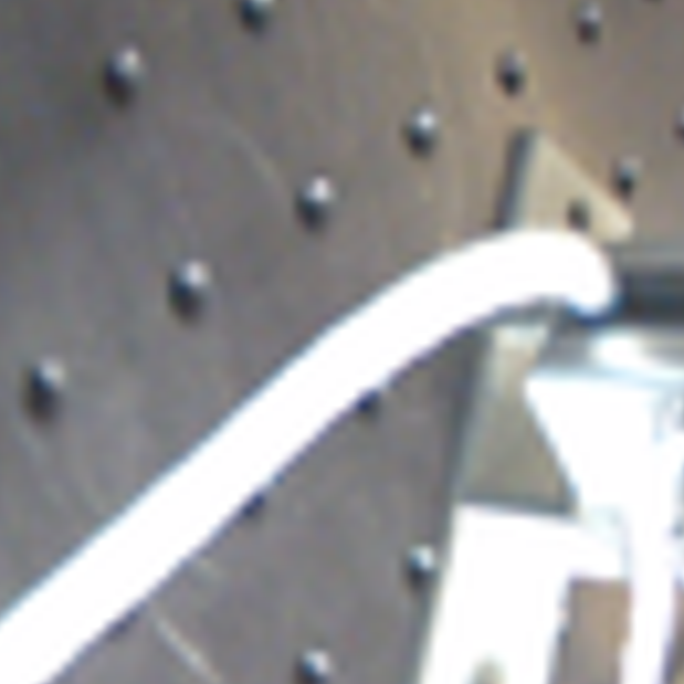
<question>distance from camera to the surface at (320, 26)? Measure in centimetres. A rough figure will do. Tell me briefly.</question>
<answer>From the lens, the surface at (320, 26) is about 17 cm away.</answer>
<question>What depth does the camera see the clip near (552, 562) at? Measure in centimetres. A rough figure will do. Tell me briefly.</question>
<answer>The clip near (552, 562) has a depth from the camera of 20 cm.</answer>
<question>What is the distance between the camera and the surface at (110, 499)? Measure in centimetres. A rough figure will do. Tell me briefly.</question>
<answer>The surface at (110, 499) sits 15 cm from the camera.</answer>
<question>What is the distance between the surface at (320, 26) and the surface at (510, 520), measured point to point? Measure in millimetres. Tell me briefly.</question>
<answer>The distance separating the surface at (320, 26) and the surface at (510, 520) is roughly 65 mm.</answer>
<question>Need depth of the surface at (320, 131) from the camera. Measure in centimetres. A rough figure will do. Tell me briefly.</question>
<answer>Measured from the camera, the surface at (320, 131) is 17 cm away.</answer>
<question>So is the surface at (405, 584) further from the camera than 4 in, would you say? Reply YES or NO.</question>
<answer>YES</answer>
